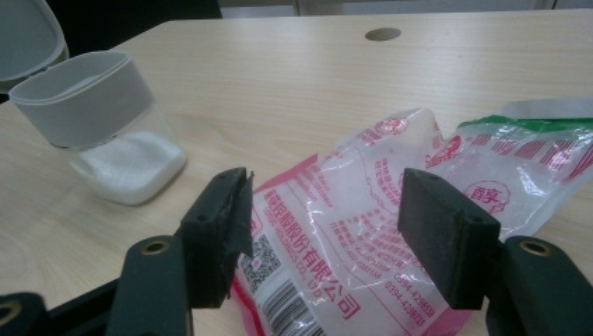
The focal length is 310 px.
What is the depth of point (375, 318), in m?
0.114
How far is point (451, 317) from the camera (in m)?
0.120
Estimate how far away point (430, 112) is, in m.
0.189
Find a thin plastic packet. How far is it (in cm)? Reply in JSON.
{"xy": [334, 280], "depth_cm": 12.2}
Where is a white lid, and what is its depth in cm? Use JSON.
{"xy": [83, 98], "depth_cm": 19.4}
